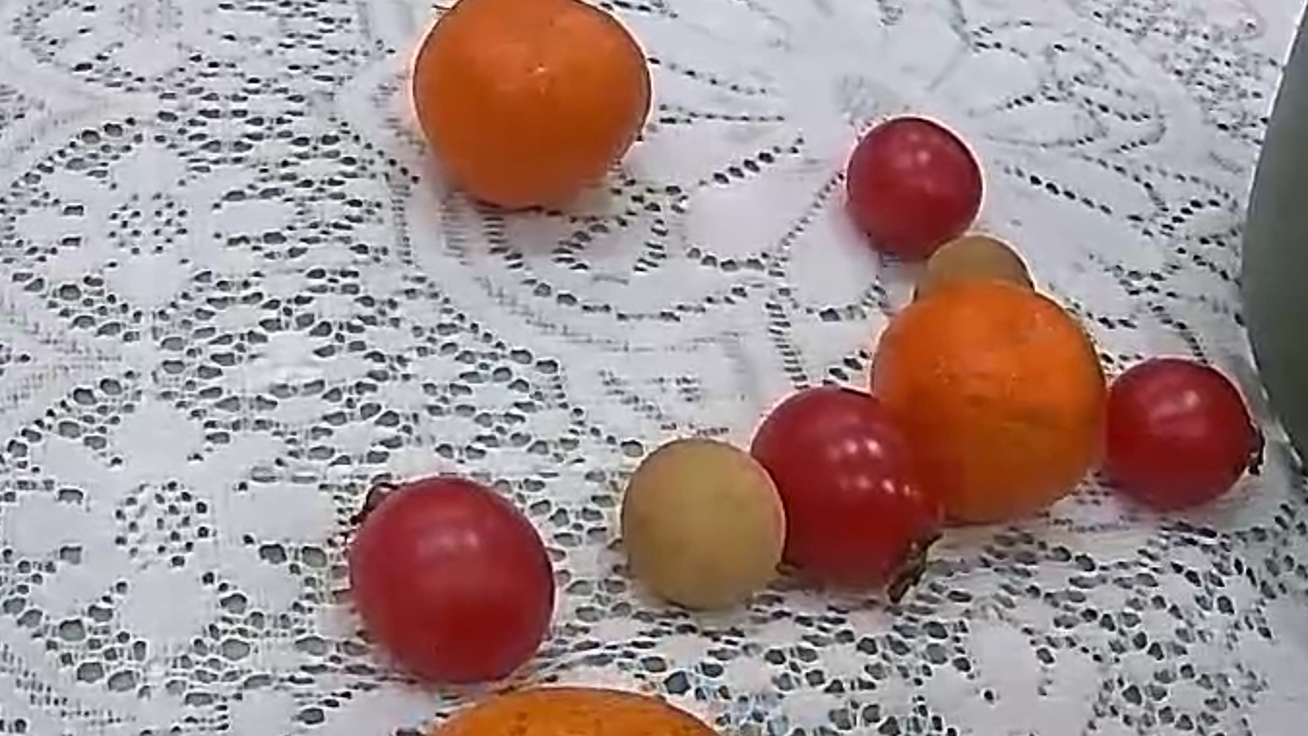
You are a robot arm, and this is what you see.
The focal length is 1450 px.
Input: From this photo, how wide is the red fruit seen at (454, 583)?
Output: Approx. 2.9 cm
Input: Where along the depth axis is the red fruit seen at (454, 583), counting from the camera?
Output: Approx. 20.4 cm
